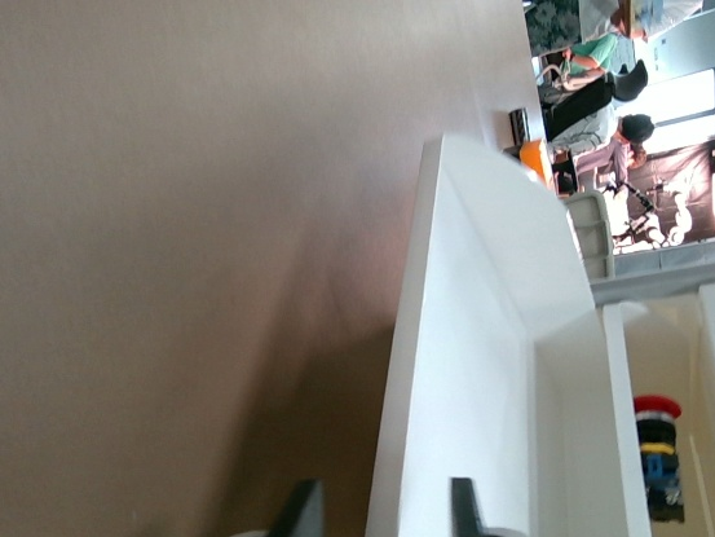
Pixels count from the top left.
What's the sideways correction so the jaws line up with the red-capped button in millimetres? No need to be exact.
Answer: 168 millimeters right
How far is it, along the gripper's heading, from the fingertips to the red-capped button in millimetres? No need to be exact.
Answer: about 162 millimeters
